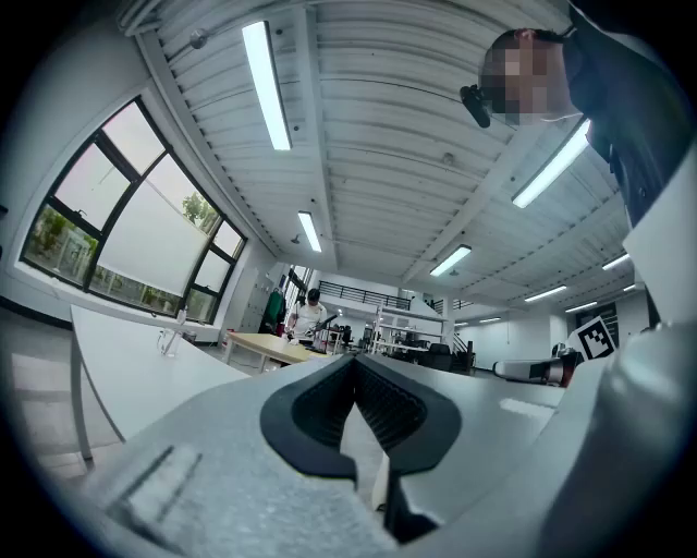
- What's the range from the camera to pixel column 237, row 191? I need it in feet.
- About 8.3 ft
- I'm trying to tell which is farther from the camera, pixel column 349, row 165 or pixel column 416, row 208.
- Pixel column 416, row 208
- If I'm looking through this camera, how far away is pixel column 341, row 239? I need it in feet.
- About 11.4 ft
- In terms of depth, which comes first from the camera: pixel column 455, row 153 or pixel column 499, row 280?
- Pixel column 455, row 153
